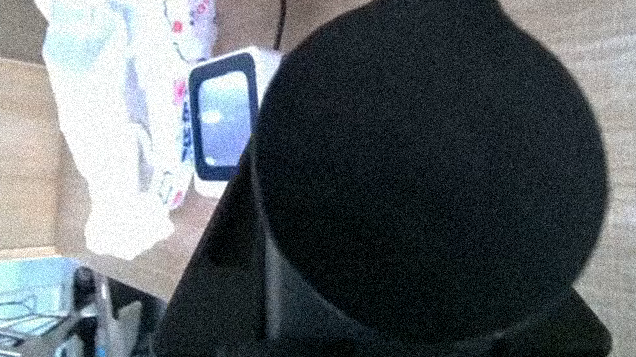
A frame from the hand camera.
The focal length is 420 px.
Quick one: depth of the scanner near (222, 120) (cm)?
32.2
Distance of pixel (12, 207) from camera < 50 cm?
no
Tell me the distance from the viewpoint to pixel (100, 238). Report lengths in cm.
47.2
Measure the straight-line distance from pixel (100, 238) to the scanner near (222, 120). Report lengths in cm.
25.3
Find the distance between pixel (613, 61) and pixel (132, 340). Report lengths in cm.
186.1
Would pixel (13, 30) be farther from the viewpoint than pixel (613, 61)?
yes
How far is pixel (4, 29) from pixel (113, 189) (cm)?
41.1
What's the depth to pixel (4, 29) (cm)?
67.4
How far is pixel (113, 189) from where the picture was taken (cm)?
50.7
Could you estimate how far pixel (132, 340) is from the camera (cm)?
169.0
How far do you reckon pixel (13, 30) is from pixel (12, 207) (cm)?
30.1
